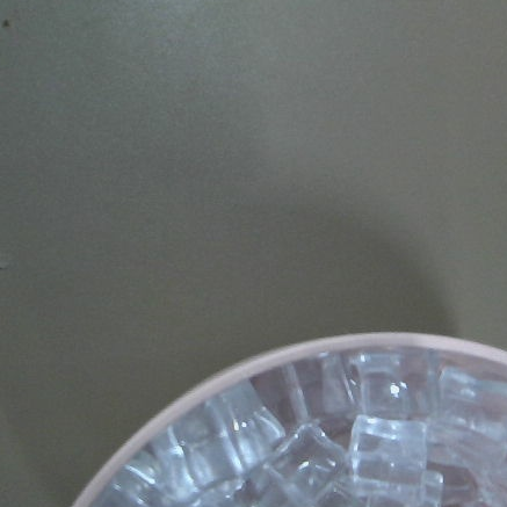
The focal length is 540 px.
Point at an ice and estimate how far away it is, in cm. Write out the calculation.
Position in the image: (389, 448)
Edge pixels: (350, 454), (426, 454)
Apparent span = 426 − 350 = 76 px
Actual span ≈ 2.9 cm
Distance from the camera = focal length × actual span ÷ apparent span = 540 × 2.9 ÷ 76 = 20.6 cm
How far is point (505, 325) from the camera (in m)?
0.263
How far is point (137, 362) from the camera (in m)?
0.236
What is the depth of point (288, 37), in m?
0.236
